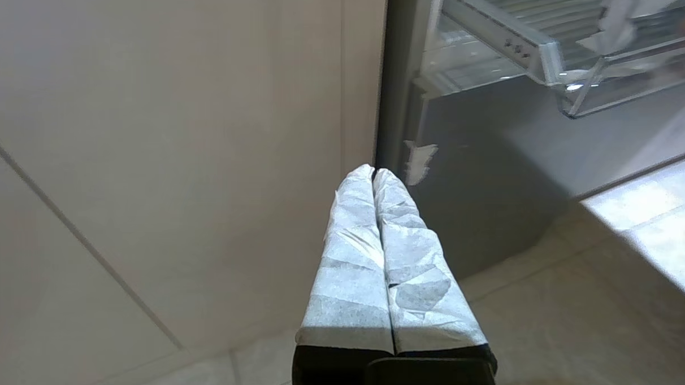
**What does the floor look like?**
The floor is made of light beige tiles, with a patch of bright light on the right.

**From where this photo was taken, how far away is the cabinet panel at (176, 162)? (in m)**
~0.556 m

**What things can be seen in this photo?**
There are two gripper fingers wrapped in whitish tape, a pale flat panel, a grey panel, clear shelves or bins at the upper right, and a tiled floor.

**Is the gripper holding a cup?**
No, the gripper's fingers are together with no cup between them.

